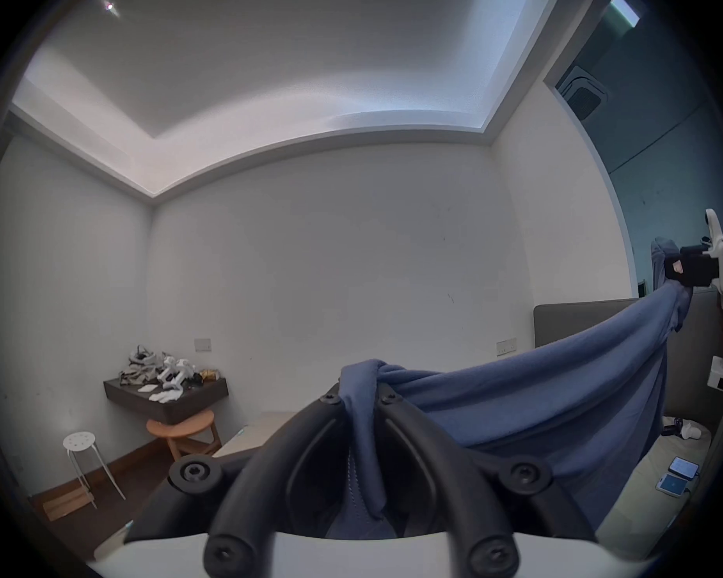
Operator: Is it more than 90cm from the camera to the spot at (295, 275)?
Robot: Yep.
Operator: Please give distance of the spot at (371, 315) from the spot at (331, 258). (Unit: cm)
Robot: 43.8cm.
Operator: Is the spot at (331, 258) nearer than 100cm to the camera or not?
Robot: Nope.
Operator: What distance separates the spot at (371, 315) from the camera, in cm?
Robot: 135.8cm.
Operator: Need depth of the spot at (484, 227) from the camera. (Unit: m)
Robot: 1.386m.
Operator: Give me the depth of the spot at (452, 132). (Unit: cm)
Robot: 133.1cm.
